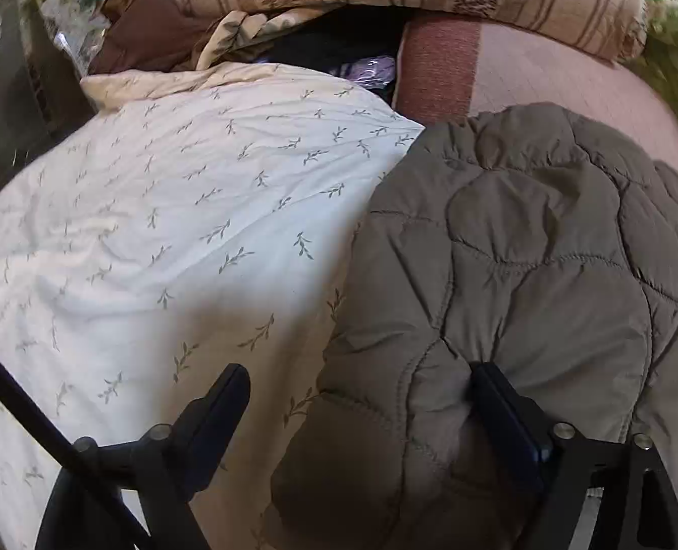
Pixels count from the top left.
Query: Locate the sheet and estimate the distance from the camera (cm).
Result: <170, 207>, 24 centimeters
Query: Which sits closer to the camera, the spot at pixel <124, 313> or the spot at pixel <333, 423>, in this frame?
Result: The spot at pixel <333, 423>.
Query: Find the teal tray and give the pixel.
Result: There isn't a teal tray in this view.
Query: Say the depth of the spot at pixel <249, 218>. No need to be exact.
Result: About 23 centimeters.
